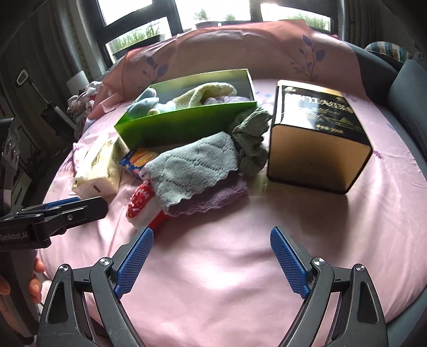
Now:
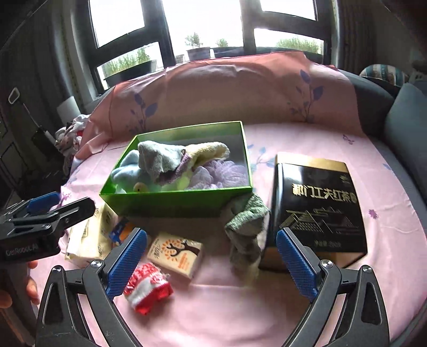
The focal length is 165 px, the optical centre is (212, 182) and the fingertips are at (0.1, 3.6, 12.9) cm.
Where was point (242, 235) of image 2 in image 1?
[249, 135]
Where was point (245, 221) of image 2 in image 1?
[251, 118]
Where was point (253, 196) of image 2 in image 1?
[258, 108]
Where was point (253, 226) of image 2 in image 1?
[258, 121]
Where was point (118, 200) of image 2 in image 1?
[132, 131]
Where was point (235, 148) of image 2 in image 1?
[242, 92]
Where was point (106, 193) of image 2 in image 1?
[121, 123]
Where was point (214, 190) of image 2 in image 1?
[222, 105]
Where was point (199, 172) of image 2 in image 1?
[208, 102]
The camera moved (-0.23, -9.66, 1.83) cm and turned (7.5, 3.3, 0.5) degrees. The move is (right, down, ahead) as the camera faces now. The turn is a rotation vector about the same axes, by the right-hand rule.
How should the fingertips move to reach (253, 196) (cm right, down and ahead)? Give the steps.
In image 1: (258, 108)
Lens distortion: too large to triangulate
Depth by eye ≈ 21.1 cm
Right of the camera ≈ 5.5 cm
Down from the camera ≈ 1.8 cm
Offset = (right, down, depth) − fingertips = (5.5, 1.8, 21.1) − (0.1, 3.6, 12.9) = (5.4, -1.8, 8.2) cm
Would closing now pinch that exact spot? no
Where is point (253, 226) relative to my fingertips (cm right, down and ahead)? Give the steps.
In image 1: (258, 121)
Lens distortion: too large to triangulate
Depth by eye ≈ 17.5 cm
Right of the camera ≈ 4.6 cm
Down from the camera ≈ 4.8 cm
Offset = (right, down, depth) − fingertips = (4.6, 4.8, 17.5) − (0.1, 3.6, 12.9) = (4.5, 1.2, 4.6) cm
Would closing now pinch that exact spot? no
